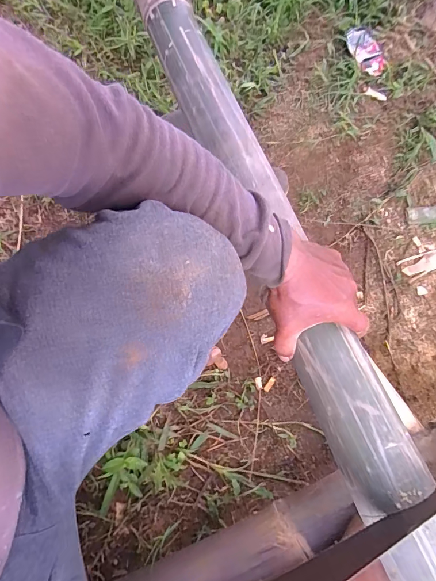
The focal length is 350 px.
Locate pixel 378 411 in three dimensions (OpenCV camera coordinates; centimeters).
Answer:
(16.3, 12.2, 35.5)

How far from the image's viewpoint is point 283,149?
2.493 ft

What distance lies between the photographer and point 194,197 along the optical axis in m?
0.287

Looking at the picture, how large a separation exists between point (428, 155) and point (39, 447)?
869 millimetres

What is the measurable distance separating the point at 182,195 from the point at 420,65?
887 millimetres

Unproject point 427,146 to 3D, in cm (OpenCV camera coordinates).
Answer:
(45.2, -31.0, 75.5)

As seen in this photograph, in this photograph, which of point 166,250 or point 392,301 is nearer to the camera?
point 166,250

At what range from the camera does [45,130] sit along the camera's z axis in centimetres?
19.8

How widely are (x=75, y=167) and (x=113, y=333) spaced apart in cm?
11.2

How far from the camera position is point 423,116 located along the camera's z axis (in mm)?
784

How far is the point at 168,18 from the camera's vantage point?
1.902 feet

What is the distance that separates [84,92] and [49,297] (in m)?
0.135

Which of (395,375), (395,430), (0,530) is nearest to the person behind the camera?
(0,530)

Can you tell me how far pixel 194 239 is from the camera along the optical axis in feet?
0.764

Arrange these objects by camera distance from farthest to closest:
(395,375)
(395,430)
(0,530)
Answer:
1. (395,375)
2. (395,430)
3. (0,530)

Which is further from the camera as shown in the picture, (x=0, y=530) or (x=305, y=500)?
(x=305, y=500)

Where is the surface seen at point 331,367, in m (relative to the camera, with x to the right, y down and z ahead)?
(0.120, 0.082, 0.371)

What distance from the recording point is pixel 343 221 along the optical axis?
0.708 meters

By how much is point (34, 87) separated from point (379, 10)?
1043 mm

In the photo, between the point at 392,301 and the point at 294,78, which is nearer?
the point at 392,301

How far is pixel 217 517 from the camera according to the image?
542mm

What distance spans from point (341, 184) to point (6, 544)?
764 millimetres

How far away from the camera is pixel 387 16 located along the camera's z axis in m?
0.883
